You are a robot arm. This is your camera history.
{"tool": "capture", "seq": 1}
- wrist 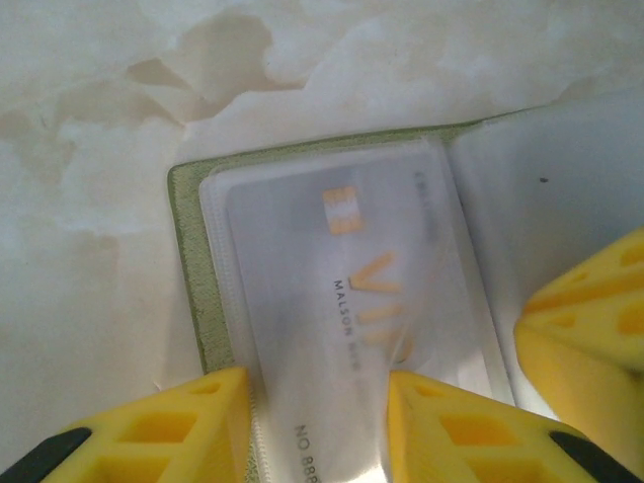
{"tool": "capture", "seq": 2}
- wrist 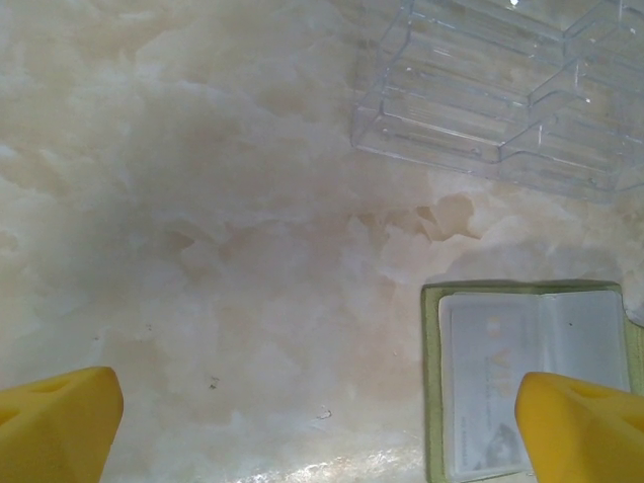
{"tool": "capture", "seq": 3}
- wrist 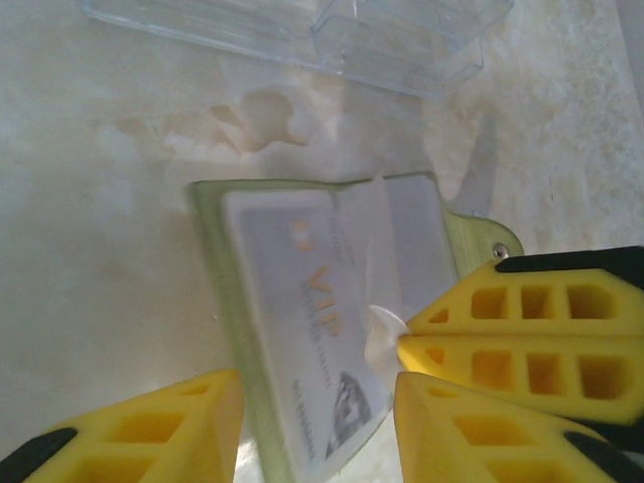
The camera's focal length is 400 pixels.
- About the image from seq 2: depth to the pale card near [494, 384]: 0.22 m
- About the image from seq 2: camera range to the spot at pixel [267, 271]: 0.19 m
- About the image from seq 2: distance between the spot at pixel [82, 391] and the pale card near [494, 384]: 0.21 m
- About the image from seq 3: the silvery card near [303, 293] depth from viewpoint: 0.15 m
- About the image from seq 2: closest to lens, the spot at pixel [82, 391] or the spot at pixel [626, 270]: The spot at pixel [82, 391]
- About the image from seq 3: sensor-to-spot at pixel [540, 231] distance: 0.31 m
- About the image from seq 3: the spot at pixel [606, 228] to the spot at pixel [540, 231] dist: 0.14 m
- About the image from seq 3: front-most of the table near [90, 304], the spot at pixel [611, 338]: The spot at pixel [611, 338]
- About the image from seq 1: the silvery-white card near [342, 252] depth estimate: 0.10 m
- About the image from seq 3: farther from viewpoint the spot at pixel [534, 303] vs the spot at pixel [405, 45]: The spot at pixel [405, 45]
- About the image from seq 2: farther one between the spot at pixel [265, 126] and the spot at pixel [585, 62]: The spot at pixel [585, 62]
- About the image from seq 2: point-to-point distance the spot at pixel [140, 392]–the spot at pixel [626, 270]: 0.31 m
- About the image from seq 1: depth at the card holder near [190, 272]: 0.10 m
